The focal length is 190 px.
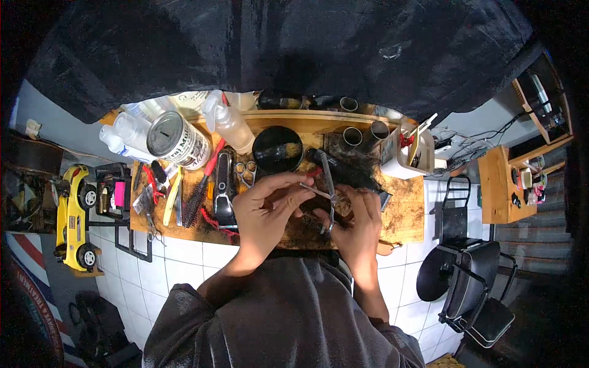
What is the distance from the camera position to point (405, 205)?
37.8 cm

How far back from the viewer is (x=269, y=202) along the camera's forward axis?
9.69 inches

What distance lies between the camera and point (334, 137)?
386 millimetres

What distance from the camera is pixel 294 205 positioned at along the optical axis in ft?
0.714

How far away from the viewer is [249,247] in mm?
223

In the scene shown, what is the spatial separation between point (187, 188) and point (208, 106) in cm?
24.9

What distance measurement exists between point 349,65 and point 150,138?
16.88 inches

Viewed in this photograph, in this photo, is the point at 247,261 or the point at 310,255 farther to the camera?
the point at 310,255

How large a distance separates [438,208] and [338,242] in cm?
146.7

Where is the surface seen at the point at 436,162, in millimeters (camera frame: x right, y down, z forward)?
(721, -129, 718)

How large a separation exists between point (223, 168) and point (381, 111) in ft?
1.191

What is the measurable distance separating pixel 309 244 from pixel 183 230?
291mm

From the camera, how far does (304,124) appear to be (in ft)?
1.310

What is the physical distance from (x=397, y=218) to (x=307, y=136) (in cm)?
27.9

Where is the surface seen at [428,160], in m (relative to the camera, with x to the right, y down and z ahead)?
(0.282, -0.058, 0.307)

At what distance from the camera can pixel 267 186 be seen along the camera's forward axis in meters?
0.212

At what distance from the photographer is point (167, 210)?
375 mm

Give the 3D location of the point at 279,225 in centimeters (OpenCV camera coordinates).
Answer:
(-1.3, 4.5, 22.4)

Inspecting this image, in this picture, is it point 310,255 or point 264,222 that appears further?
point 310,255

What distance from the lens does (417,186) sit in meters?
0.382
